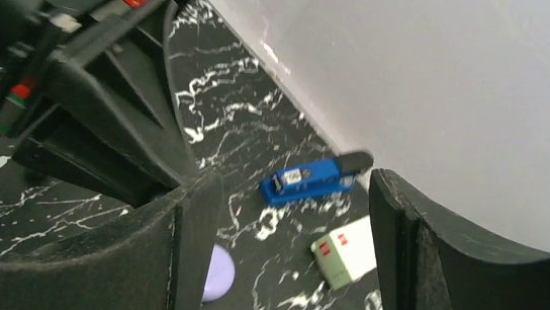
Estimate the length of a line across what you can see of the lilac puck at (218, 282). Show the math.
Actual size ≈ 4.1 cm
Edge pixels: (215, 299), (226, 251)
Size in the image = √((226 - 215)² + (299 - 251)²) = 49 px
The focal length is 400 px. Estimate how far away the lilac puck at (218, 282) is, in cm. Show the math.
Depth = focal length × actual size / size in the image = 400 × 4.1 / 49 = 33.5 cm
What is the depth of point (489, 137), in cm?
50.8
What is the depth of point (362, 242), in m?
0.454
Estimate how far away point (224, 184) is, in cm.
43.2
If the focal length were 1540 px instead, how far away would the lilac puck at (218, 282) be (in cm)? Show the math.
Depth = focal length × actual size / size in the image = 1540 × 4.1 / 49 = 128.9 cm
